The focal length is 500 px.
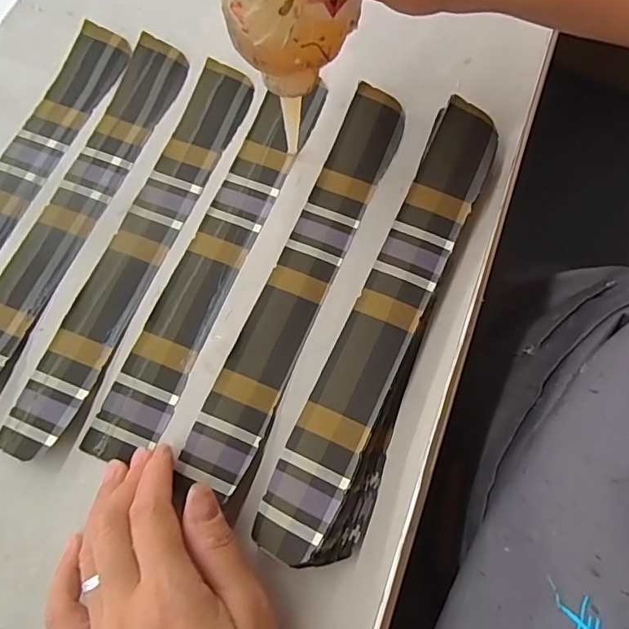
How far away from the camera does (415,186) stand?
283 mm

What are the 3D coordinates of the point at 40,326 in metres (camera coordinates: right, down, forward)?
(-0.154, 0.007, 0.284)

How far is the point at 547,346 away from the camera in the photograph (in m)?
0.34

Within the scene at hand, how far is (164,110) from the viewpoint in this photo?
0.33 metres

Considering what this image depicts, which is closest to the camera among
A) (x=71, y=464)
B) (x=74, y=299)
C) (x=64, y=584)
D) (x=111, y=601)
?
(x=111, y=601)

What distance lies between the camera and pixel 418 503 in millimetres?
248

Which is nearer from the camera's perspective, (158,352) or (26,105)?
(158,352)

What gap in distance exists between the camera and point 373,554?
0.24 meters

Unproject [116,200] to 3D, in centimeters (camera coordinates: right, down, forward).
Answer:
(-12.1, -7.0, 30.8)

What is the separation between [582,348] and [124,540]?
0.924ft

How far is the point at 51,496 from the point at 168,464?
0.07 metres

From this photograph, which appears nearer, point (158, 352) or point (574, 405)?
point (574, 405)

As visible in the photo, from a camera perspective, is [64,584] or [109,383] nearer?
[64,584]

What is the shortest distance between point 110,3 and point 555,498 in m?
0.42

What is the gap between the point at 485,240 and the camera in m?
0.29

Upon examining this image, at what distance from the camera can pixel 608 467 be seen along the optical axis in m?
0.20

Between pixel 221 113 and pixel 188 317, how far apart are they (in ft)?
0.45

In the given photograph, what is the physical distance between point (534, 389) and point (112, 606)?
260 mm

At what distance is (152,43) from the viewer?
333 millimetres

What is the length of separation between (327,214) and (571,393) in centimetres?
16.5

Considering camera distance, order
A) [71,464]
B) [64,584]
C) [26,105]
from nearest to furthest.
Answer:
[64,584], [71,464], [26,105]

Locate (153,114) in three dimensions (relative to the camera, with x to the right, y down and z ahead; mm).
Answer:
(-104, -130, 326)

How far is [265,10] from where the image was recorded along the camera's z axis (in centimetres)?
20.0
